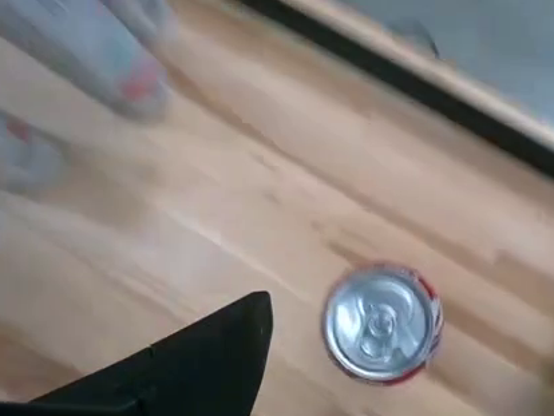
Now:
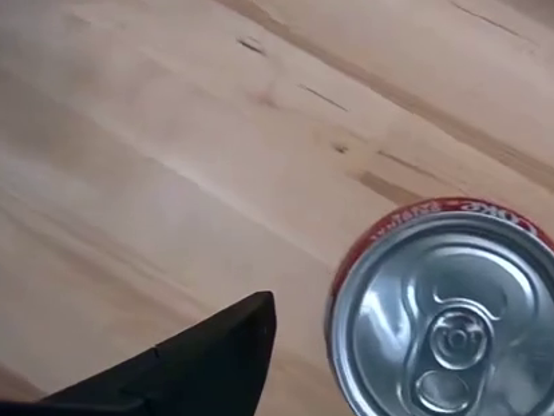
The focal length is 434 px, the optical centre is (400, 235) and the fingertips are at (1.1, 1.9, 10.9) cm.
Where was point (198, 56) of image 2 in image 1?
[226, 166]
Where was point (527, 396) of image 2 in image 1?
[410, 350]
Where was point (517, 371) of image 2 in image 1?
[406, 338]
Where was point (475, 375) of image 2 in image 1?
[388, 338]
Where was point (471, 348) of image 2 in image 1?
[386, 327]
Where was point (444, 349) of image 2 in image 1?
[374, 327]
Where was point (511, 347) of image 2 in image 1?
[404, 328]
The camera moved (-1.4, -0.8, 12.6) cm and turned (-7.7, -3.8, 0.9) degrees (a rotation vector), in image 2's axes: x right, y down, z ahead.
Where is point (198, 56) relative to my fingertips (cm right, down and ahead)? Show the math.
Same point in image 1: (226, 166)
Lens distortion: small
With the camera's turn undone = (226, 166) rotated by (7.7, 3.8, -0.9) degrees = (252, 110)
Shift in x = 252 - 198 = 54 px
Pixels from centre = 252 - 400 = -148 px
Depth = (focal length · move right - pixels from centre · move ahead) / shift = (434 · (-1.4) - (-148) · 12.6) / 54 = (-607.6 - (-1864.8)) / 54 = 1257.2 / 54 = 23.3 cm
Right of the camera ≈ -11.0 cm
Down from the camera ≈ -9.7 cm
Offset = (right, down, depth) - fingertips = (-11.0, -9.7, 23.3) - (1.1, 1.9, 10.9) = (-12.1, -11.6, 12.4) cm
Between the fingers? no
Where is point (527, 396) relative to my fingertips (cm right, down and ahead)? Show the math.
Same point in image 1: (410, 350)
Lens distortion: small
With the camera's turn undone = (410, 350) rotated by (7.7, 3.8, -0.9) degrees = (440, 289)
Shift in y = 289 - 396 = -107 px
Pixels from centre = 289 - 235 = 54 px
Depth = (focal length · move down - pixels from centre · move ahead) / shift = (434 · (-0.8) - 54 · 12.6) / (-107) = (-347.2 - 680.4) / (-107) = -1027.6 / (-107) = 9.6 cm
Right of the camera = (x - centre x) · depth / focal length = (527 - 400) · 9.6 / 434 = 2.8 cm
Down from the camera = (y - centre y) · depth / focal length = (396 - 235) · 9.6 / 434 = 3.6 cm
Offset = (right, down, depth) - fingertips = (2.8, 3.6, 9.6) - (1.1, 1.9, 10.9) = (1.7, 1.7, -1.3) cm
Between the fingers? maybe
